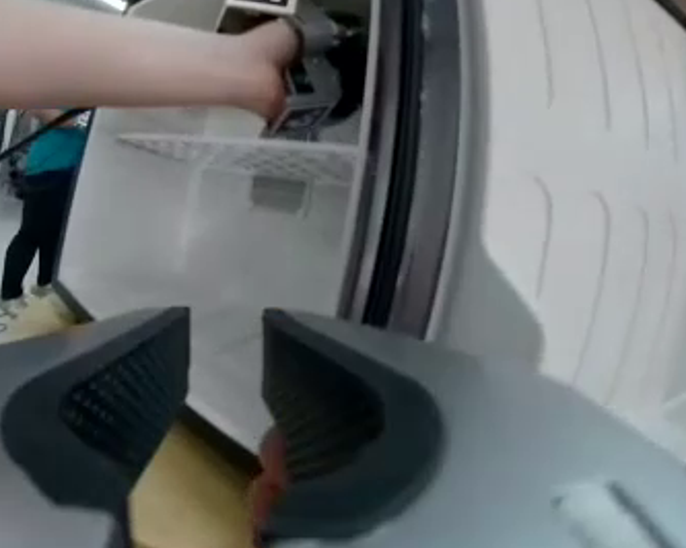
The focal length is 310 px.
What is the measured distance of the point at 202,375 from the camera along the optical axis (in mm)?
263

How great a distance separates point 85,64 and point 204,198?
0.349 m

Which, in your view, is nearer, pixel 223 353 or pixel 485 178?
pixel 485 178

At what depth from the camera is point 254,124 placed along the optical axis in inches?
16.91

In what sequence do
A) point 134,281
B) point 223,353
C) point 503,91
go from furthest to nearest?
point 134,281, point 223,353, point 503,91

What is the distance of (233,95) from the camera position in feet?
0.672

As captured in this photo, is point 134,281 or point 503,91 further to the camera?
point 134,281

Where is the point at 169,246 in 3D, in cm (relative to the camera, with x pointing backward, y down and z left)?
(-46.9, -3.3, 28.3)

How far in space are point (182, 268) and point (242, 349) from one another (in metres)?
0.237

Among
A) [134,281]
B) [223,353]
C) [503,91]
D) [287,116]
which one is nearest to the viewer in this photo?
[503,91]

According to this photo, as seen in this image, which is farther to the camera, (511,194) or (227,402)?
(227,402)

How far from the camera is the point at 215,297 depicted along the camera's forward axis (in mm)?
456

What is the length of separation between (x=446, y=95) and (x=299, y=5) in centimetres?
19.2

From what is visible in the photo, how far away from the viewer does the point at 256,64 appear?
20.2cm

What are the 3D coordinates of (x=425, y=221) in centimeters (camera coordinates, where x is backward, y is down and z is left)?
(-13.3, -2.0, -3.4)

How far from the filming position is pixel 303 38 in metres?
0.210

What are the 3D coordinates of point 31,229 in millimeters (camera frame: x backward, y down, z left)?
(-1027, -93, 1482)

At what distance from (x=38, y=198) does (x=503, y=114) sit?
1741mm

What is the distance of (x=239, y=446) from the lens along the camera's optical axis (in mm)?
218

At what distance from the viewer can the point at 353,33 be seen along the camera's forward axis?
245mm

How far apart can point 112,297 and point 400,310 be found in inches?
14.20

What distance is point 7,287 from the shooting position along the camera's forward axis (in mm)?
1056

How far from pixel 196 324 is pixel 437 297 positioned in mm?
300
